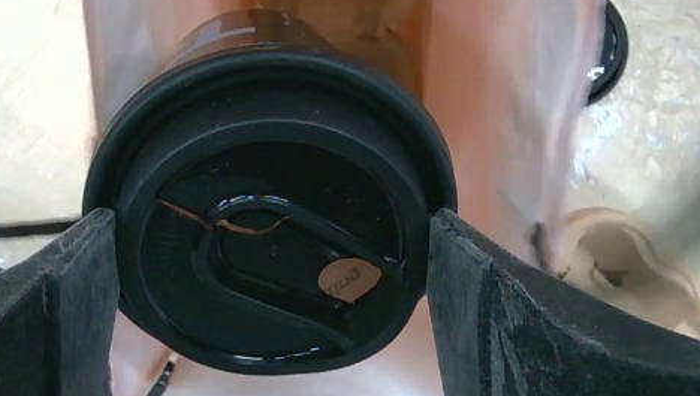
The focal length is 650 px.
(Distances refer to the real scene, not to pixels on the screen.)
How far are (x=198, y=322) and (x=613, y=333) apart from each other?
0.097 m

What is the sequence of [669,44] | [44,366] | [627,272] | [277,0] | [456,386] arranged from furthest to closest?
1. [669,44]
2. [627,272]
3. [277,0]
4. [456,386]
5. [44,366]

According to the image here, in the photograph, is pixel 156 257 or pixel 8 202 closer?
pixel 156 257

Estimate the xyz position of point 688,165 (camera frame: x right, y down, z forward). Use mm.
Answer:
(229, -23, 466)

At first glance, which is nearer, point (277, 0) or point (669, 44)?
point (277, 0)

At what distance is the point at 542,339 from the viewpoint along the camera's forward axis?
8.7 centimetres

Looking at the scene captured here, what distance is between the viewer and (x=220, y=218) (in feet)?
0.455

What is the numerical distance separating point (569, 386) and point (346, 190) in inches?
2.83

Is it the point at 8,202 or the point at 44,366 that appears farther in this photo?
the point at 8,202

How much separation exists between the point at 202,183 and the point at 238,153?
0.010 m

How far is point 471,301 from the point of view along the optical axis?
0.116 m

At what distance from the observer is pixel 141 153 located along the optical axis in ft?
0.448

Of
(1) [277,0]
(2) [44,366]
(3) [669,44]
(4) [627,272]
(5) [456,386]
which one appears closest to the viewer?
(2) [44,366]

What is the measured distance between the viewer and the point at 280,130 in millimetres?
130

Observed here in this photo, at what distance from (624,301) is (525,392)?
0.382m

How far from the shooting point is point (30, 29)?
0.429 metres

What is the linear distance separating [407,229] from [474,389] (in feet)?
0.126

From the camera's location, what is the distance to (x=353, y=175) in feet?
0.461

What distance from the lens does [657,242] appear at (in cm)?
40.5

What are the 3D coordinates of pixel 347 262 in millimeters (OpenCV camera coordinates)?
(-1, 14, 149)

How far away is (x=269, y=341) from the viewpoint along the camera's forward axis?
15.7 centimetres

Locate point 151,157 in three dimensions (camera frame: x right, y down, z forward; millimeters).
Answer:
(-42, -8, 133)

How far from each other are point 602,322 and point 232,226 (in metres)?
0.080
